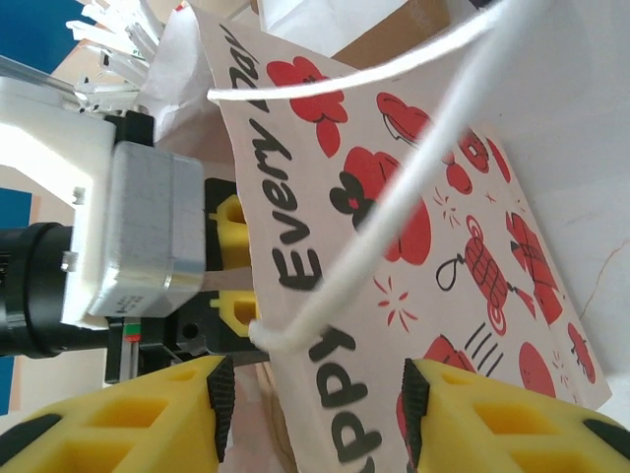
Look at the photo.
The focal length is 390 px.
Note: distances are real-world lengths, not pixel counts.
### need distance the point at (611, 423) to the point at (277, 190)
~4.1 in

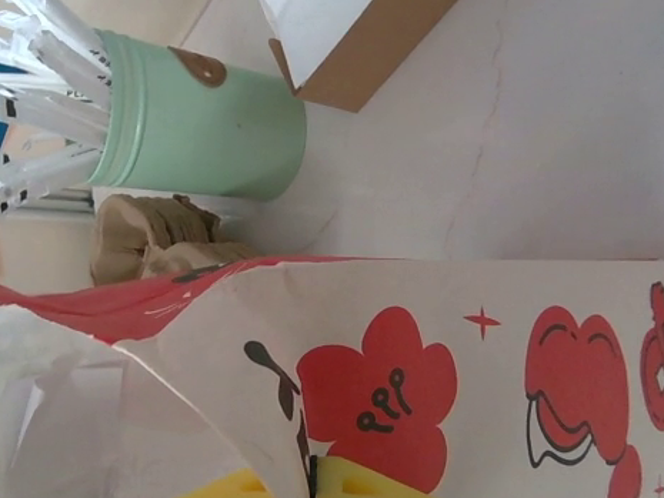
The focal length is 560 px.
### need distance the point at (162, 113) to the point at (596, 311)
~11.5 in

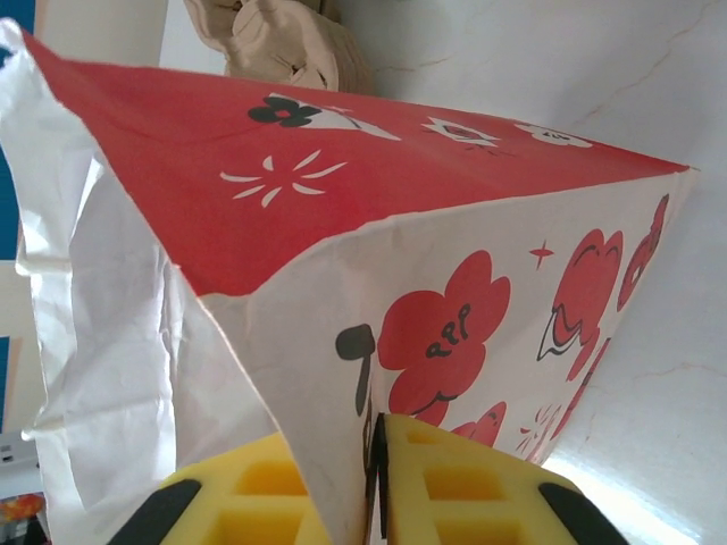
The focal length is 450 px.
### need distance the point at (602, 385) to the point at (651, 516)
~3.2 in

